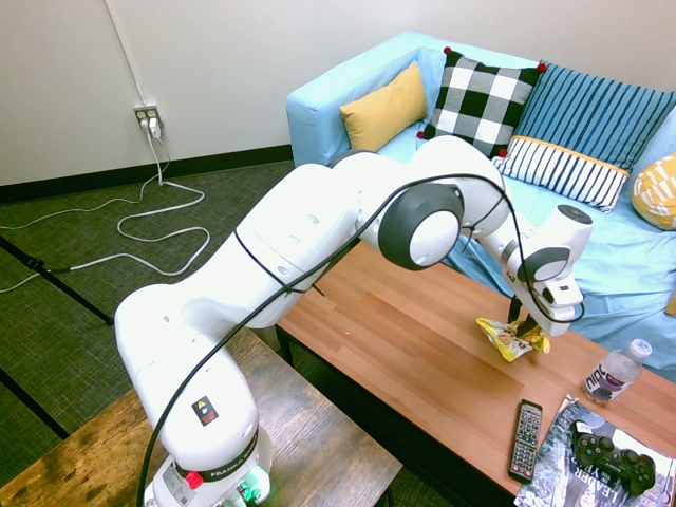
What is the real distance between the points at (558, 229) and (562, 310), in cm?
17.7
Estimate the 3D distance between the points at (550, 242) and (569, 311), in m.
0.175
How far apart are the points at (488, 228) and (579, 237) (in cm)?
28.0
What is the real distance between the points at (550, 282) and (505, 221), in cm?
31.2
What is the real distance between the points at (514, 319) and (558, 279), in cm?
20.4
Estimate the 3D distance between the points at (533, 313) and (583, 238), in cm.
20.8
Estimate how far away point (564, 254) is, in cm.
74.4
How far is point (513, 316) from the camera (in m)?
0.986
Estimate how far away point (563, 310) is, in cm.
81.9
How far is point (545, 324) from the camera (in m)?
0.859
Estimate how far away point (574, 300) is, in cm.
80.7
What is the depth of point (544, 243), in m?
0.738
